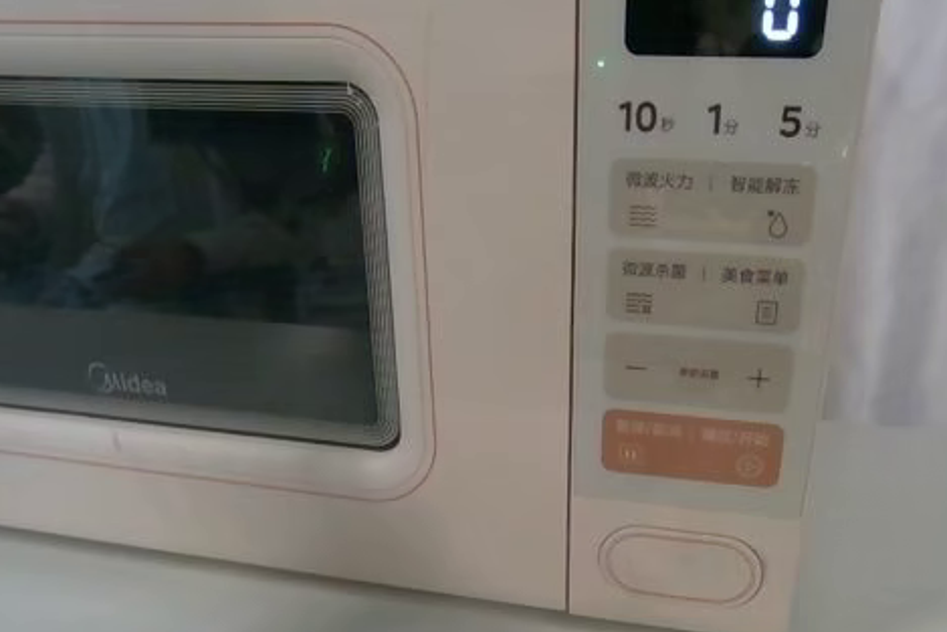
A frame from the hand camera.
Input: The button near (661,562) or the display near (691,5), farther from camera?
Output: the button
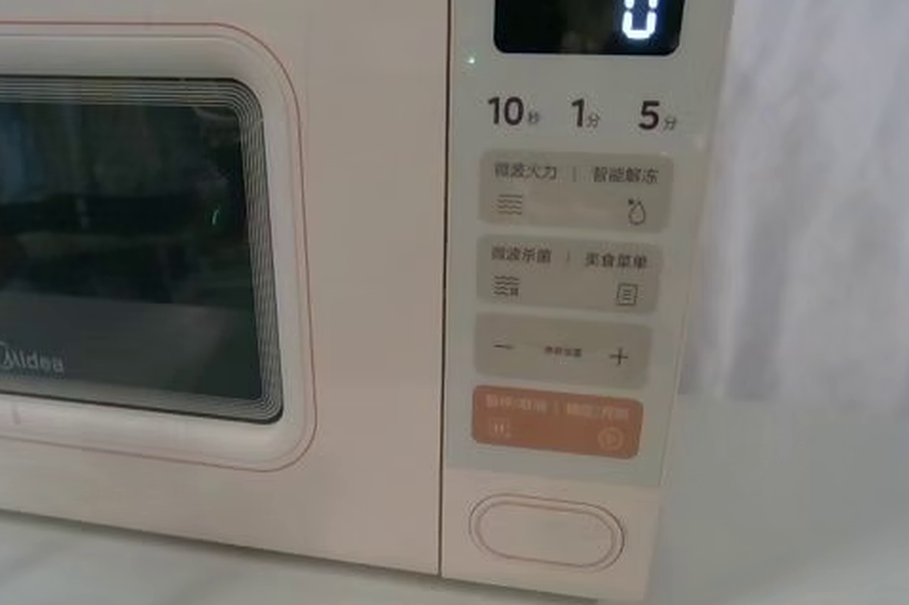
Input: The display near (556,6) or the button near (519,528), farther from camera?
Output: the button
